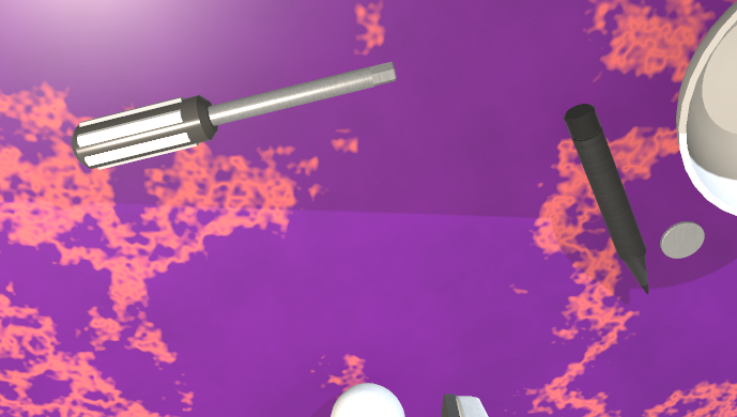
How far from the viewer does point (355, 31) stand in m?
0.259

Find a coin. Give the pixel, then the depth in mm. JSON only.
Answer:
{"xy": [681, 240], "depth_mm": 324}

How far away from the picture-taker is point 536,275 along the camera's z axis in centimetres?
33.1

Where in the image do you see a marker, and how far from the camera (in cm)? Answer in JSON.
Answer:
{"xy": [608, 188], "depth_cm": 29.1}

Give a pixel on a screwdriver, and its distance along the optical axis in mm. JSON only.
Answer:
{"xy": [200, 118], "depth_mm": 253}

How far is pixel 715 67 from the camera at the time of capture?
0.275 m

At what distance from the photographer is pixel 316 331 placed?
1.116ft

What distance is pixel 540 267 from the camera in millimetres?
329

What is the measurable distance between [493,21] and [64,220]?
0.223 m

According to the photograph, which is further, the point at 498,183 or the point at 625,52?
the point at 498,183

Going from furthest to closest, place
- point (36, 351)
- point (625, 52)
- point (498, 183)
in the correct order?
point (36, 351), point (498, 183), point (625, 52)

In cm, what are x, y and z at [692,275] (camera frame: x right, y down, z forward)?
(17.7, 3.6, 33.9)

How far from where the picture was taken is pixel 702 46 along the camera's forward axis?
0.241m

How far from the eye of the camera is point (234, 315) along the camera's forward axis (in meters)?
0.331

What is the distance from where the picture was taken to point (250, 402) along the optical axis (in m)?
0.364

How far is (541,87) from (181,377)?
252 millimetres

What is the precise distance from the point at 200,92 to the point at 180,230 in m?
0.074

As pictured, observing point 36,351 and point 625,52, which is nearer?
point 625,52

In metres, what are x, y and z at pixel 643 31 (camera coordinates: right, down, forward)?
(0.120, -0.078, 0.269)

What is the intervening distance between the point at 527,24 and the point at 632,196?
0.109 metres
